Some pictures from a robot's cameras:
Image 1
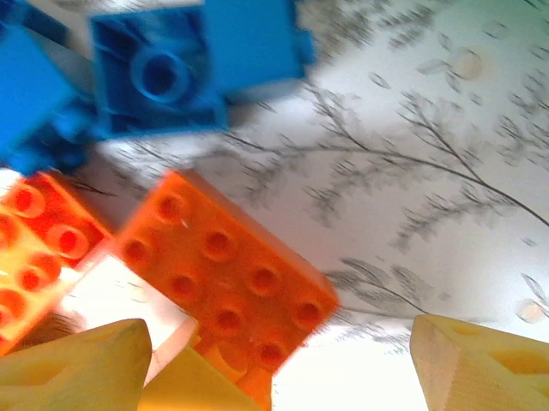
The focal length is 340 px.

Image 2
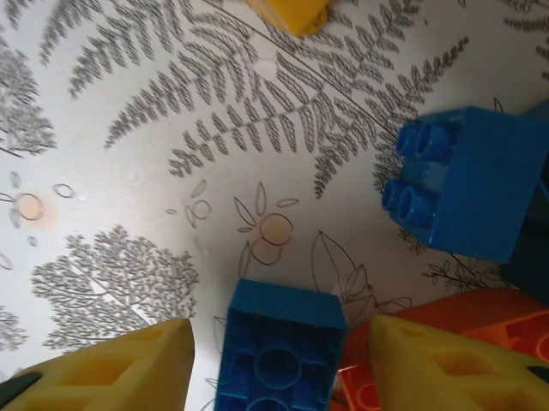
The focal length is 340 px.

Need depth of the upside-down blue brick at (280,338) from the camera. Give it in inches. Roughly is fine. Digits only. 4
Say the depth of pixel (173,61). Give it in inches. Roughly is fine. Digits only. 4
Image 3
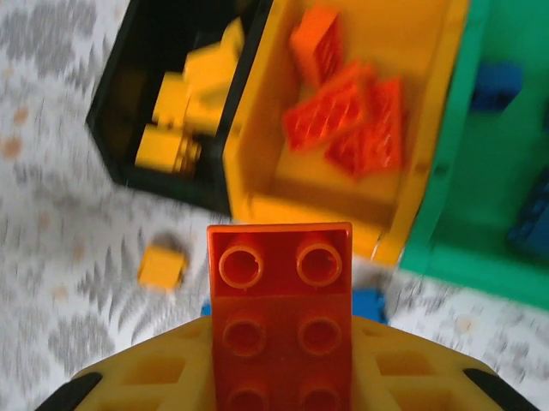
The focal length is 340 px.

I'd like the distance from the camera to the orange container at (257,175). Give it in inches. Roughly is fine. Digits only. 10
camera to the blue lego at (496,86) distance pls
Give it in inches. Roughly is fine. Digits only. 9
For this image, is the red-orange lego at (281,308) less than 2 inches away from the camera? Nope.
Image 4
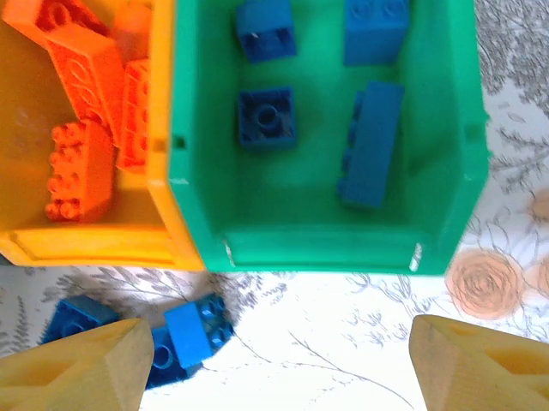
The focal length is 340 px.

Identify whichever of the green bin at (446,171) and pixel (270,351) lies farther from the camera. pixel (270,351)
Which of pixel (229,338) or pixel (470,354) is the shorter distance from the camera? pixel (470,354)
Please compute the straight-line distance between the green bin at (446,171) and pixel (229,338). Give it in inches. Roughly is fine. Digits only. 6
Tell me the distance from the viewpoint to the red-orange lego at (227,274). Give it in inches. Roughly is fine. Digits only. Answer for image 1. 4
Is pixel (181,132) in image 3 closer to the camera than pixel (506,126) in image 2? Nope.
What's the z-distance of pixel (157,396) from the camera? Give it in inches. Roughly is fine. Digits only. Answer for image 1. 3
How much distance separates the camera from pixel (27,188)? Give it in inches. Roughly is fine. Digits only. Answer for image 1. 4
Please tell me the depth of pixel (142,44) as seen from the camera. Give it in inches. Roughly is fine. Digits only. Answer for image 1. 4
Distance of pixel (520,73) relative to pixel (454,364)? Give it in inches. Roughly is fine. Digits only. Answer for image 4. 8
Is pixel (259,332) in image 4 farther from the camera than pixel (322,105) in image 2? Yep.
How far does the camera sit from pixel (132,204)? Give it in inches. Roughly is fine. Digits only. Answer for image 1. 4
